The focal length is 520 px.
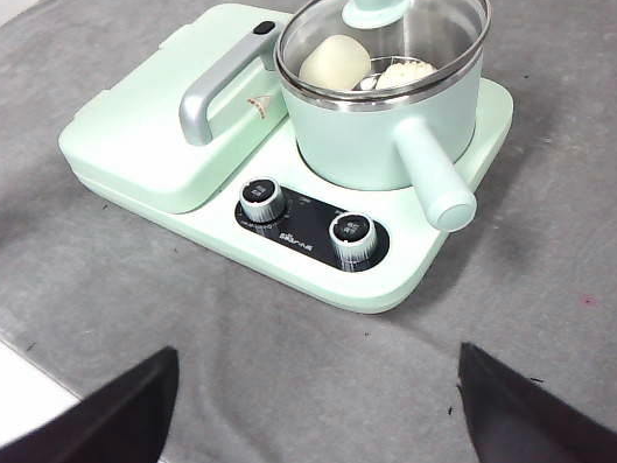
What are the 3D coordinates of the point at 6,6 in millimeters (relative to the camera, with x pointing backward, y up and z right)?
(-1307, 552, -740)

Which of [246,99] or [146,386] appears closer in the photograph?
[146,386]

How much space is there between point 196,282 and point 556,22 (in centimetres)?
50.2

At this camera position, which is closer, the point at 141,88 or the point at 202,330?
the point at 202,330

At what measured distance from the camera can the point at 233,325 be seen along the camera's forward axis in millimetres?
427

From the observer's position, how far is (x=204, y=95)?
425mm

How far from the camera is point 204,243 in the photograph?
0.441 metres

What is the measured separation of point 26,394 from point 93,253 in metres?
0.140

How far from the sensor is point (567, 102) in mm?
523

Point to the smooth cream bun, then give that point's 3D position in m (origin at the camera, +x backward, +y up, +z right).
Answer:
[332,63], at (-0.421, 0.134, 0.020)

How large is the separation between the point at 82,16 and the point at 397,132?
68.4 centimetres

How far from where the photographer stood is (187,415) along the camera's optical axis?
0.385m

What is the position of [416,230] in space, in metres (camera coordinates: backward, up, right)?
(-0.385, 0.001, 0.080)

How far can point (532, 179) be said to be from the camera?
469 mm

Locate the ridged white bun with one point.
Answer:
(402, 75)

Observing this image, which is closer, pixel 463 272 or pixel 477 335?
pixel 477 335

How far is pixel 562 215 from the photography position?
1.440 ft

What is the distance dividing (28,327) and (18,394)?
0.210ft

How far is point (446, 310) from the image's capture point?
1.320ft
